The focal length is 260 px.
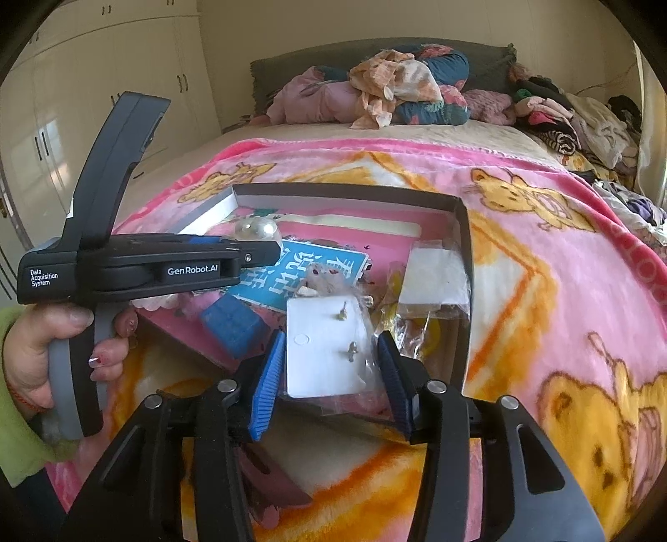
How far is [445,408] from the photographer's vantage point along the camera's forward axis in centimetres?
6.2

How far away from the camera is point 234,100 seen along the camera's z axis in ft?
6.984

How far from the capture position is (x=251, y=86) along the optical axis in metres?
1.958

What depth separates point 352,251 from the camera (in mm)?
235

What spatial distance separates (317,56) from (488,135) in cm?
156.3

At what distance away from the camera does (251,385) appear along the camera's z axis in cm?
7.9

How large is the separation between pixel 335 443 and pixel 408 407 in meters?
0.069

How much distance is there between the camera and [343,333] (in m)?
0.121

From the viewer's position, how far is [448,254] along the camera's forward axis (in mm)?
169

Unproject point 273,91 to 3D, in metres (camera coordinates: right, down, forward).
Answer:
(-0.489, -1.543, 1.736)

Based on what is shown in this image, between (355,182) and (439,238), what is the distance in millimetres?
186

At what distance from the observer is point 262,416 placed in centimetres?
7.0

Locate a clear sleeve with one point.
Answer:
[321,355]

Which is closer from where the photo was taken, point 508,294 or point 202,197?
point 508,294

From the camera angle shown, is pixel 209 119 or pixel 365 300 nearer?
pixel 365 300

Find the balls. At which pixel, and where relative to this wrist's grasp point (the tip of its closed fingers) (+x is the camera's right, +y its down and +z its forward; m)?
[257,229], offset (-0.058, -0.070, 0.060)

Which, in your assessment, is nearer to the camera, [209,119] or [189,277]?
[189,277]

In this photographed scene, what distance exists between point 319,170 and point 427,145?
0.284 m

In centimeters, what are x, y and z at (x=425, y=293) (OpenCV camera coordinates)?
(5.2, 1.1, 13.5)
